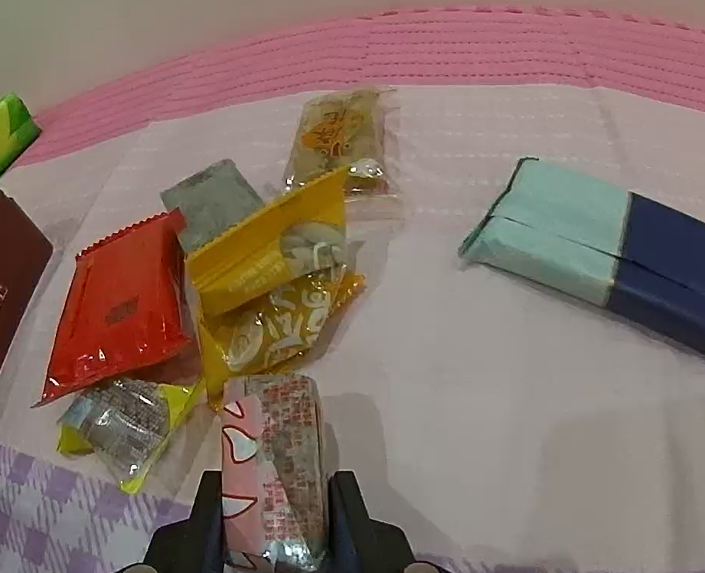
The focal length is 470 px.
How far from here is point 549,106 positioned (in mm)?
227

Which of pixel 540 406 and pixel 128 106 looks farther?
pixel 128 106

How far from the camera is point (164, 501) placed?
0.125m

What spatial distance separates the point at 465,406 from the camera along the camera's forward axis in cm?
13.0

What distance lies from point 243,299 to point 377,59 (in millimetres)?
239

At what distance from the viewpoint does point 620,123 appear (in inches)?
8.25

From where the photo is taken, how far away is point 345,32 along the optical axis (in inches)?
13.61

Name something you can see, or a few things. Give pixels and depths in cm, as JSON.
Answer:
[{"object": "bench", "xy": [545, 496], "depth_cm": 10.8}, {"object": "pink-wrapped snack", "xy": [272, 452], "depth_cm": 9.8}]

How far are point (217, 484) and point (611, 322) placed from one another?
0.128 m

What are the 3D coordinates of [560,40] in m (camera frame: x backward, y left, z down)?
(-0.283, -0.154, -0.180)

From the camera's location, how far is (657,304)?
0.125 meters

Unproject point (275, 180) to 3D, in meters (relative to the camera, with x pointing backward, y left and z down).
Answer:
(-0.224, 0.036, -0.052)

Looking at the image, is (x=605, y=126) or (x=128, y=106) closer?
(x=605, y=126)

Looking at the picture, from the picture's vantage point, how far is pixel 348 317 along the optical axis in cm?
15.9

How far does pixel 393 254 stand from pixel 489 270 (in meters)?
0.036

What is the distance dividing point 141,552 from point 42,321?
0.140 meters

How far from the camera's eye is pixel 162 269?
0.169 meters

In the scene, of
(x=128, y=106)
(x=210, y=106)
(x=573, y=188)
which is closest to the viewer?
(x=573, y=188)
